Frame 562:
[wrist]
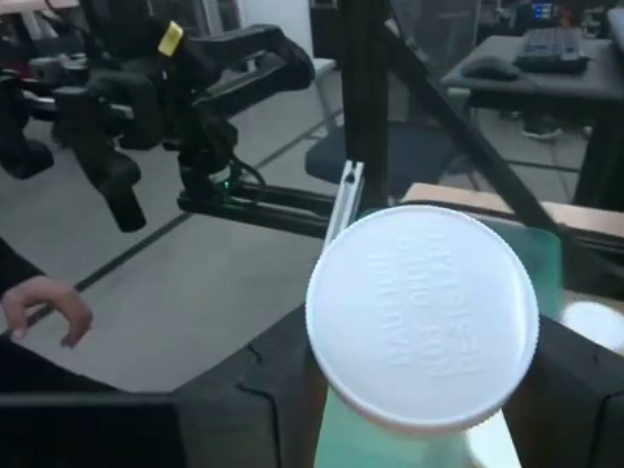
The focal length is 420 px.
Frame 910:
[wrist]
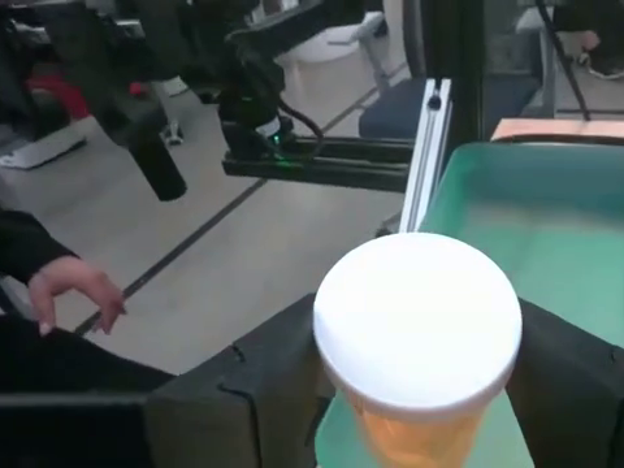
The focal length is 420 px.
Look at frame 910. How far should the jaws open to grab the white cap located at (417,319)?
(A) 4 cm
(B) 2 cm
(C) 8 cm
A

